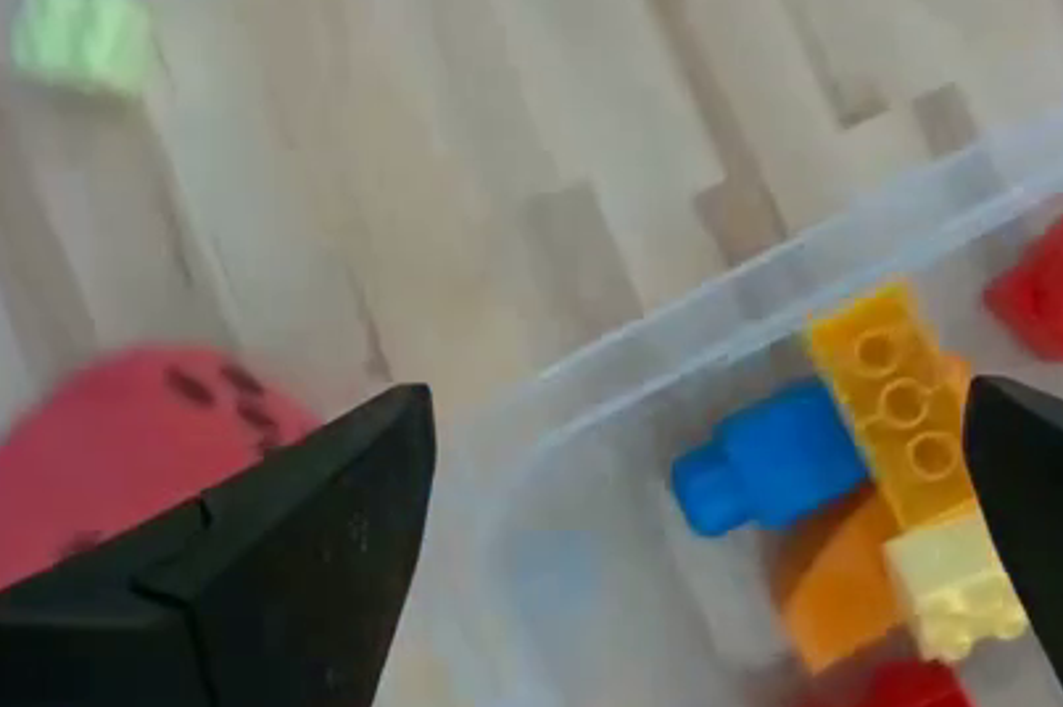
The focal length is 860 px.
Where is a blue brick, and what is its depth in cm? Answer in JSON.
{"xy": [776, 468], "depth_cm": 25.6}
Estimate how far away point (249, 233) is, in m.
0.297
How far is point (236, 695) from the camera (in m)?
0.063
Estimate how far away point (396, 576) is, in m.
0.093
